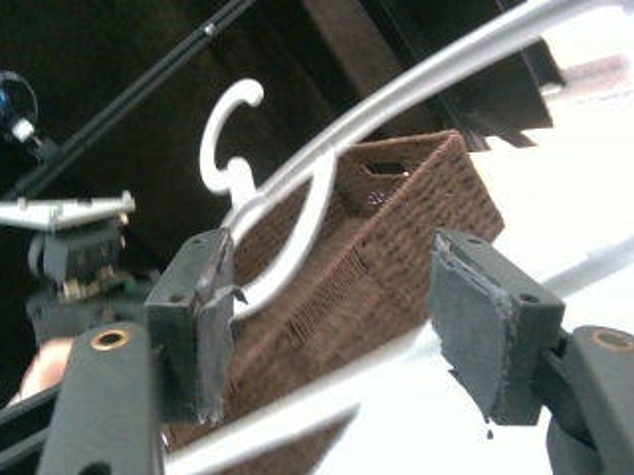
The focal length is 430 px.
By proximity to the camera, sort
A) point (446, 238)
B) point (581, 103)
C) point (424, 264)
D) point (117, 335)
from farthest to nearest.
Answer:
point (581, 103)
point (424, 264)
point (446, 238)
point (117, 335)

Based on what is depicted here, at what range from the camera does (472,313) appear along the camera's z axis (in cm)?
8.6

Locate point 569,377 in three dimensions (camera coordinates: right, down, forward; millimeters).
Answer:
(37, 21, 65)

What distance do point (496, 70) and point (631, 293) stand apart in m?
1.04

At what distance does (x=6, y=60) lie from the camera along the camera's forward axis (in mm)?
968

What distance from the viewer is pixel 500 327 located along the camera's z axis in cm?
7.5

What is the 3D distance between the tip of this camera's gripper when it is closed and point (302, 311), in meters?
0.23

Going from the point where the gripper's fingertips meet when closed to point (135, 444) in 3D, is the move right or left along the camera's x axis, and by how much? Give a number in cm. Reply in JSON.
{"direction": "left", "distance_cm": 2.3}

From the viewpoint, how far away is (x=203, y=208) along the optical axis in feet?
4.10

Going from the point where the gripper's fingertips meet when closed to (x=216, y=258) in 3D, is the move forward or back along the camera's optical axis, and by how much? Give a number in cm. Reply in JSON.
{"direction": "back", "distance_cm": 2.6}

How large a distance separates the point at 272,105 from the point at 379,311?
1.04 meters

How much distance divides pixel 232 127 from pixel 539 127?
867mm

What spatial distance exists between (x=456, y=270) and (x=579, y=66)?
5.633ft

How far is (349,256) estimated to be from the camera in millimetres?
354

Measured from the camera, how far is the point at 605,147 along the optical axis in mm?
446

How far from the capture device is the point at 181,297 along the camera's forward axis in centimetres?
7.2

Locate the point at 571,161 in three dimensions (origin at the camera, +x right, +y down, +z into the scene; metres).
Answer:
(0.262, -0.079, 0.456)

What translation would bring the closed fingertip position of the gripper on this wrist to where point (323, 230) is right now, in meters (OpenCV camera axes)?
(0.007, -0.017, 0.540)

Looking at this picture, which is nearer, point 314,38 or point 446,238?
point 446,238

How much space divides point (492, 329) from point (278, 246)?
1.767ft

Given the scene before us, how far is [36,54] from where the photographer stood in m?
0.99

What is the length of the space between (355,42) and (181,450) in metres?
1.34

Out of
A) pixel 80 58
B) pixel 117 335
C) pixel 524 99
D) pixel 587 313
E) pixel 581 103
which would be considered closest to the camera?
pixel 117 335

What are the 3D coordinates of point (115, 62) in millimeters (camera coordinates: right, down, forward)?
(-516, -450, 1072)

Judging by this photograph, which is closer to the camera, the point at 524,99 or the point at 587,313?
the point at 587,313

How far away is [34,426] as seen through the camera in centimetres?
6.5

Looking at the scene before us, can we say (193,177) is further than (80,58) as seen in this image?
Yes
